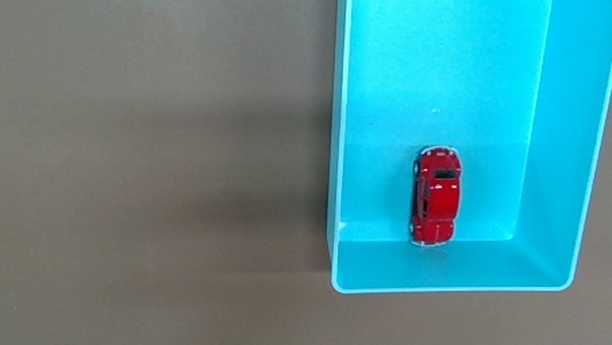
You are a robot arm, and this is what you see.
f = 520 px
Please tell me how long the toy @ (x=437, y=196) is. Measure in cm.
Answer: 10.5 cm
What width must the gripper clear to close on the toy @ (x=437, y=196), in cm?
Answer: 4.7 cm
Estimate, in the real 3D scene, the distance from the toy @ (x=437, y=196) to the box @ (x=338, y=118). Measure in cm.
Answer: 14.9 cm
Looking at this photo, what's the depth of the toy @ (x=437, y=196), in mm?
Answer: 548 mm
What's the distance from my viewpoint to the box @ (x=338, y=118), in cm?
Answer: 48.6 cm
